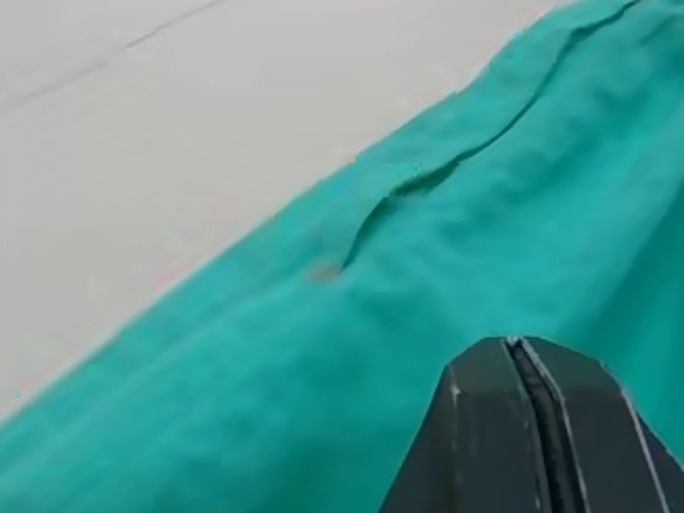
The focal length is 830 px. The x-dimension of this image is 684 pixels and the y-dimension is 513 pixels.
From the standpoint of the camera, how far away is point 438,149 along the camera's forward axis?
7.15 inches

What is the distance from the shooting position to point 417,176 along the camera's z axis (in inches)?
6.61

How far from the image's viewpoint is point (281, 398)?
11.3cm

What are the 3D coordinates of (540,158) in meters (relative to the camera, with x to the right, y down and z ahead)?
(0.043, -0.021, 0.175)

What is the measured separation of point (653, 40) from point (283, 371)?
15.6 cm

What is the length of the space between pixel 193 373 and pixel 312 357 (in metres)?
0.02

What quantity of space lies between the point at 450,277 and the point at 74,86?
223 millimetres

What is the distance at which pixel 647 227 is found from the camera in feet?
0.51

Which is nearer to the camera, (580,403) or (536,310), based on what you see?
(580,403)

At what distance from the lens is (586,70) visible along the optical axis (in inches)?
7.98

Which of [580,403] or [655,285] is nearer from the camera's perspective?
[580,403]

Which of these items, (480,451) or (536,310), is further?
(536,310)

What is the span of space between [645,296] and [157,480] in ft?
0.30

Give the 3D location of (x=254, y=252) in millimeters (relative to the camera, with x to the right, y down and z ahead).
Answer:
(-17, -1, 161)

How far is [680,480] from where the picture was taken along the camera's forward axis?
0.214 ft

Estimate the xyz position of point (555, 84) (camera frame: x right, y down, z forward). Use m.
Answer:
(0.053, -0.043, 0.202)

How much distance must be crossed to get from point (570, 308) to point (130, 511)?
0.08 meters

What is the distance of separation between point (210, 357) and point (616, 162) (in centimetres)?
10.5

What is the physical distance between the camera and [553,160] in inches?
6.94

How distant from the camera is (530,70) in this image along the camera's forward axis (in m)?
0.21

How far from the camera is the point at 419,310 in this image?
0.436 ft
